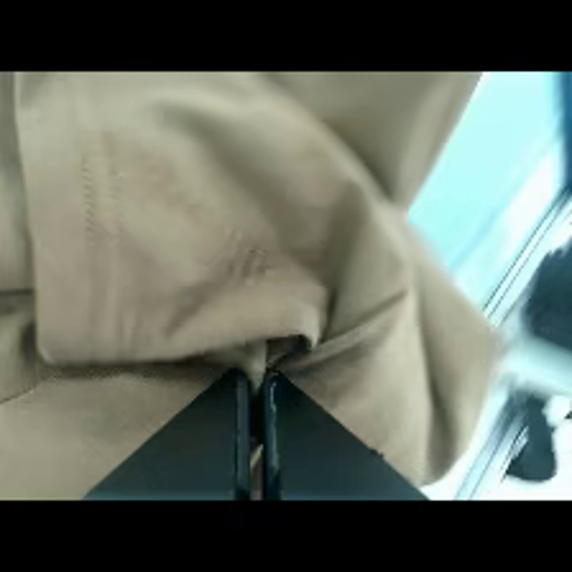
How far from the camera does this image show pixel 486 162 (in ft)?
1.56

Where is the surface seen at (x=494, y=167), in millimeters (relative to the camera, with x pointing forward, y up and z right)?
(486, 102, 180)

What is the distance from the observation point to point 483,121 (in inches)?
18.12

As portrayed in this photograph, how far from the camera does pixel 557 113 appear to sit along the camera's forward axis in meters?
0.57

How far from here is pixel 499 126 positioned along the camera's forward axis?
1.577 feet

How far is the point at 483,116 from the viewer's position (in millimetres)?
459

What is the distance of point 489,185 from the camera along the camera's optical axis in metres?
0.48

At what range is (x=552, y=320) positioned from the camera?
1.991 feet

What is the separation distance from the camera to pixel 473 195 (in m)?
0.47

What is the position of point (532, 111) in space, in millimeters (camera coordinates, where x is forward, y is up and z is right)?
(523, 158, 227)

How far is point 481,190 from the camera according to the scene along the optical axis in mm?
476
